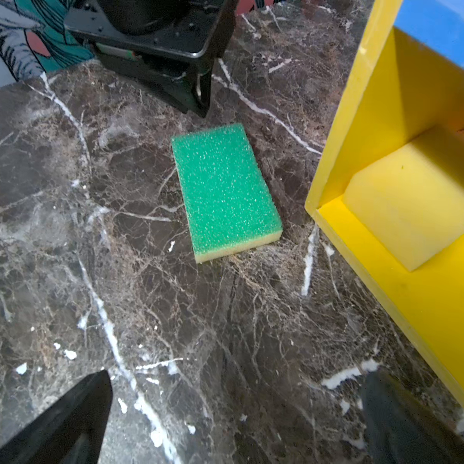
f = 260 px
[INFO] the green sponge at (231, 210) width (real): 67 mm.
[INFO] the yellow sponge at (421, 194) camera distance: 178 mm.
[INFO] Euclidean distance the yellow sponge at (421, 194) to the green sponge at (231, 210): 134 mm.
